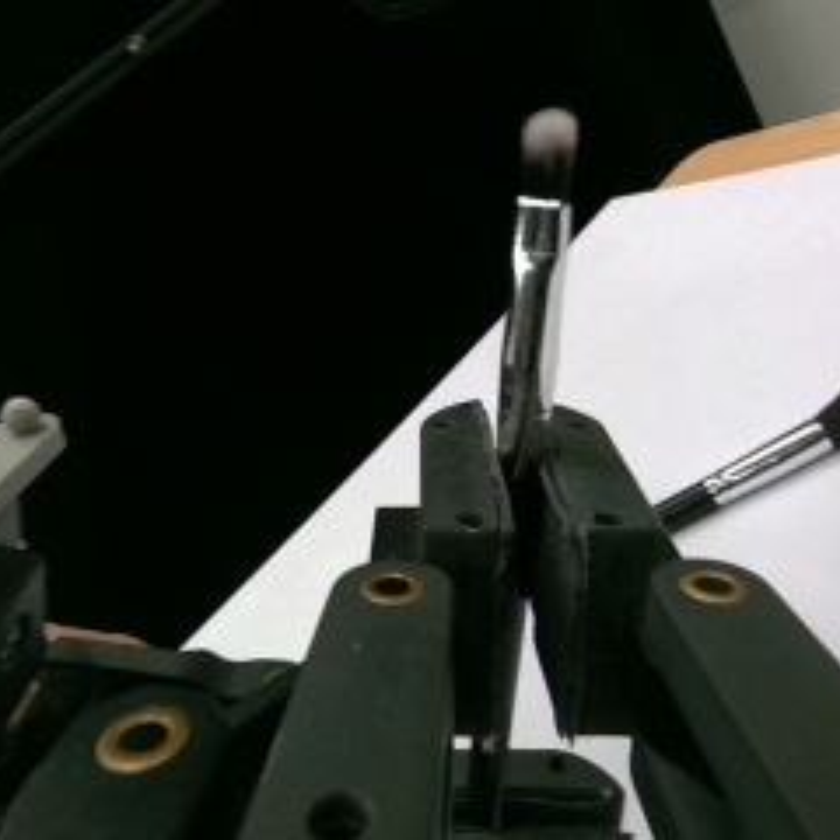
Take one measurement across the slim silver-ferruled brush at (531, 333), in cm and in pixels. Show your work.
Real size ≈ 4.3 cm
Edge pixels: (518, 475), (552, 109)
Size in pixels = √((552 − 518)² + (475 − 109)²) = 368 px
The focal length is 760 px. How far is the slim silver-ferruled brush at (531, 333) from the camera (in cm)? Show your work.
Distance = focal length × real size ÷ size in pixels = 760 × 4.3 ÷ 368 = 8.9 cm
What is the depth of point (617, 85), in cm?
144.9
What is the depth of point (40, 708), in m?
0.137
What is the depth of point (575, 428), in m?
0.103
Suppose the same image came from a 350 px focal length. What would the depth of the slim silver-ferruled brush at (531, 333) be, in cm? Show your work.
Distance = focal length × real size ÷ size in pixels = 350 × 4.3 ÷ 368 = 4.1 cm
